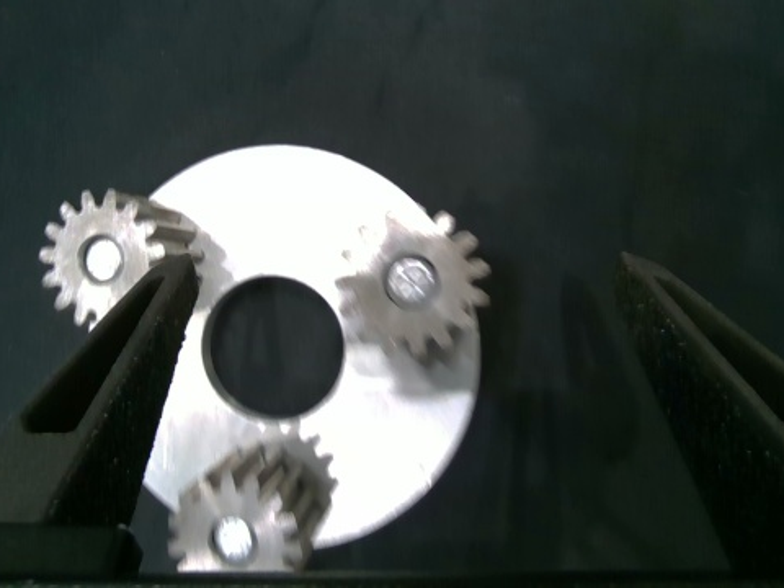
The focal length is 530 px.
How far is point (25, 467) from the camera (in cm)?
7.1
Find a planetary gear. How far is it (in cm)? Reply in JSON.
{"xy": [255, 507], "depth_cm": 15.6}
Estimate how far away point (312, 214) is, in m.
0.172
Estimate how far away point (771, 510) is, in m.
0.076
